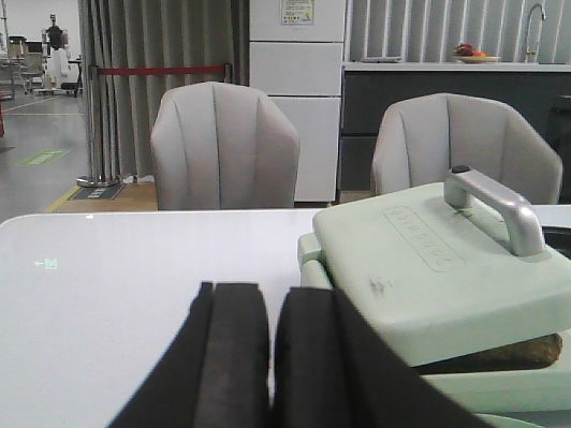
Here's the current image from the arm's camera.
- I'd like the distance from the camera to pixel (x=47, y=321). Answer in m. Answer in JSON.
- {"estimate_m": 0.545}
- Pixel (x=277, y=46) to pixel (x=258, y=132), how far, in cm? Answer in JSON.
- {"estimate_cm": 159.0}
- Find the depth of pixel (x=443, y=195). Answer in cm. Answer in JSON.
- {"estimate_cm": 53.7}
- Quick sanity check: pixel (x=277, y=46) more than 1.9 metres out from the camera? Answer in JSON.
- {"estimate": true}
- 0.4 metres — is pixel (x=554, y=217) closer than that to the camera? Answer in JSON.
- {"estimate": false}
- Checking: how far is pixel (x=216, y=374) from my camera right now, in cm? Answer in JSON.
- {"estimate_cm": 8.3}
